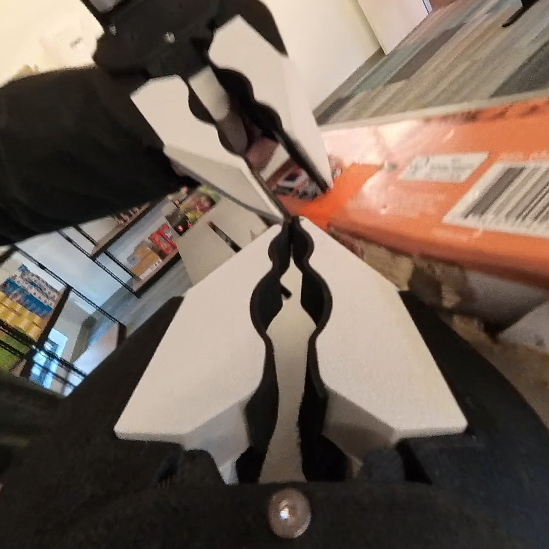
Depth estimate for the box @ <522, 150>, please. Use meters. approximately 0.085 m
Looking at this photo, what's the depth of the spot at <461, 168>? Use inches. approximately 3.8 in
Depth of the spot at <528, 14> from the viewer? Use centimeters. approximately 269.0 cm
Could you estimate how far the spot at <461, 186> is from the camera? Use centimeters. approximately 9.0 cm
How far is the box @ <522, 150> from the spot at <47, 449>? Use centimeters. approximately 11.7 cm
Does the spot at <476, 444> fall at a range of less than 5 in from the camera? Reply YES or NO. YES
